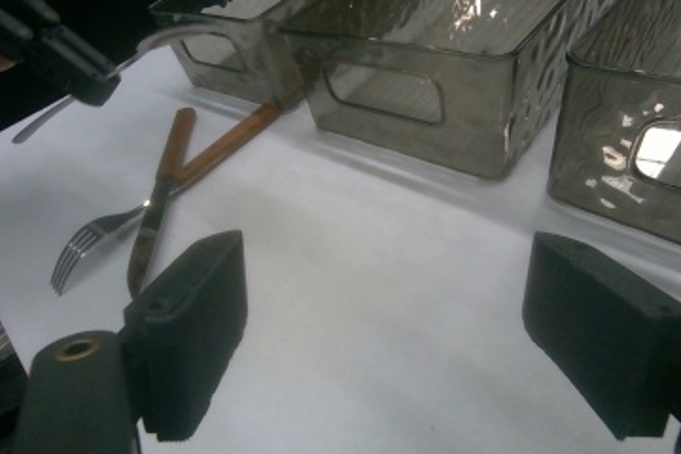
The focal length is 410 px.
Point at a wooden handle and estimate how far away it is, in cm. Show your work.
Location: (265, 114)
Opposite edges: (179, 182), (276, 106)
Size in the image = √((276 − 179)² + (182 − 106)²) = 123 px
Actual size ≈ 9.8 cm
Distance = focal length × actual size / size in the image = 410 × 9.8 / 123 = 32.7 cm
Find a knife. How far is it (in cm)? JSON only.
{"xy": [169, 174], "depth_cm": 29.9}
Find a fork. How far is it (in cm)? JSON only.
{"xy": [106, 227], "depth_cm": 27.0}
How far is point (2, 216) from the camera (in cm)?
33.1
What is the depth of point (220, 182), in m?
0.295
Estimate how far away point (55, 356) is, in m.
0.061
